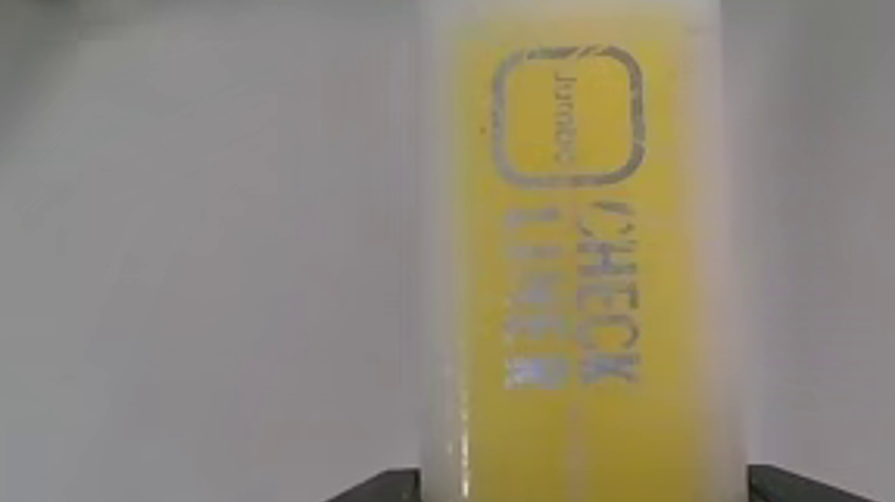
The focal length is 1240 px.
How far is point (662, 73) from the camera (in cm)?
9.1
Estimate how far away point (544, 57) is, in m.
0.092
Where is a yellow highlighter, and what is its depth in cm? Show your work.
Pixel: (569, 266)
Opposite edges: (436, 310), (723, 303)
Span in the image = sqrt((723 - 436)**2 + (310 - 303)**2) = 287 px
Actual span ~ 2.1 cm
Distance = focal length * actual span / span in the image = 1240 * 2.1 / 287 = 9.1 cm
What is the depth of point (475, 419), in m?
0.089
